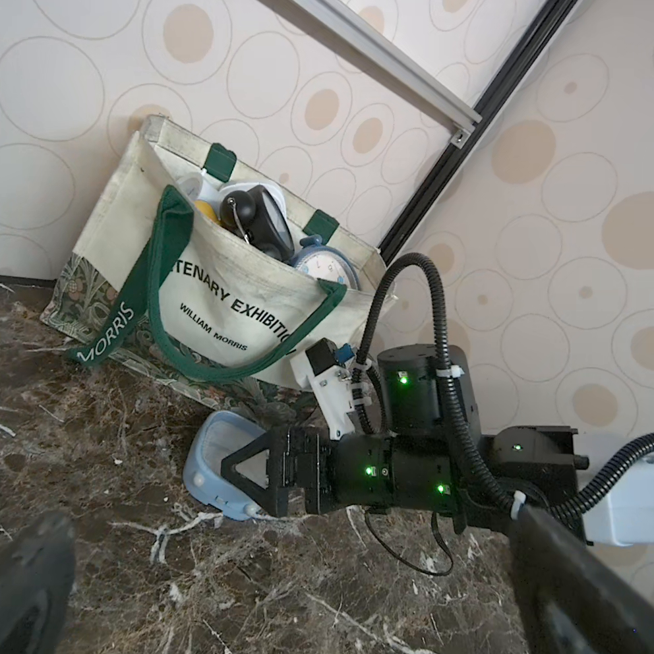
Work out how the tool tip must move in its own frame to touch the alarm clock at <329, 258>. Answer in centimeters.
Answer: 4.6 centimeters to the right, 12.4 centimeters down, 42.0 centimeters forward
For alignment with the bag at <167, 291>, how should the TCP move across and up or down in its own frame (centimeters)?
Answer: 12.5 centimeters to the left, 12.0 centimeters down
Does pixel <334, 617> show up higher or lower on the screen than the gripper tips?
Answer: lower
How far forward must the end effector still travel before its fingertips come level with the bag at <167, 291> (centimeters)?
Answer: about 33.3 centimeters
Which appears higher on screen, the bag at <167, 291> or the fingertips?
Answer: the bag at <167, 291>
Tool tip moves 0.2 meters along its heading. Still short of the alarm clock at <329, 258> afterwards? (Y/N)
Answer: Y
